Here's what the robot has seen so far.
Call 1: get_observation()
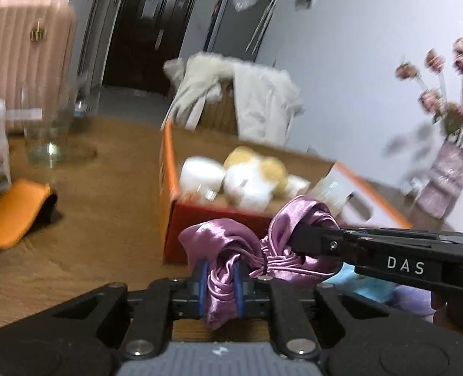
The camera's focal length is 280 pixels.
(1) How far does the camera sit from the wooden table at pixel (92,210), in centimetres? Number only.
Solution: 27.7
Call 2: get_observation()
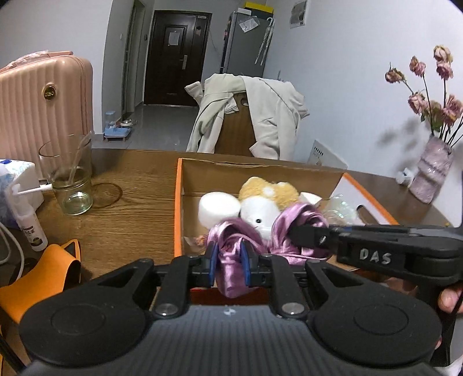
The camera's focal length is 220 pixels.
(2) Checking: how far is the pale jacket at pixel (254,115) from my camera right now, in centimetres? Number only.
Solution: 98.1
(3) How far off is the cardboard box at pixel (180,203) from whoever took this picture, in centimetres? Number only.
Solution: 23.4
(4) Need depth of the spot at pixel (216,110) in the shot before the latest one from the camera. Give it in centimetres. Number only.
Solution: 110.5
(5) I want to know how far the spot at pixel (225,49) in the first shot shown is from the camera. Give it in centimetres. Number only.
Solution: 275.2
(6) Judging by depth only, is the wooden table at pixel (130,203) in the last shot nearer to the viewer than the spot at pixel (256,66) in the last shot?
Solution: yes
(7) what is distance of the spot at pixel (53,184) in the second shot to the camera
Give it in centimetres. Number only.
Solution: 24.7
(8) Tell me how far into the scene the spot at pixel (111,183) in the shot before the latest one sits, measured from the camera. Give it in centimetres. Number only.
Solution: 33.8
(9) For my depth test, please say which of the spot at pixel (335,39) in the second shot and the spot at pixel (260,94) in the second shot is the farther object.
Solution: spot at pixel (335,39) in the second shot
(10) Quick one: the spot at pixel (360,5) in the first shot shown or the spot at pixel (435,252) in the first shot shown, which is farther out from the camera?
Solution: spot at pixel (360,5) in the first shot shown
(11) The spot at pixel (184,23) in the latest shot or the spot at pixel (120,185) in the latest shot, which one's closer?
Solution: spot at pixel (120,185) in the latest shot
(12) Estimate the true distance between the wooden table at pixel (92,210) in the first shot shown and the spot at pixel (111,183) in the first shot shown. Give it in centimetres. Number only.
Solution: 6.8
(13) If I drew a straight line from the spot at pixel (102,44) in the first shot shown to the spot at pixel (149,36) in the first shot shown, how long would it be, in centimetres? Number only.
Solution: 78.6
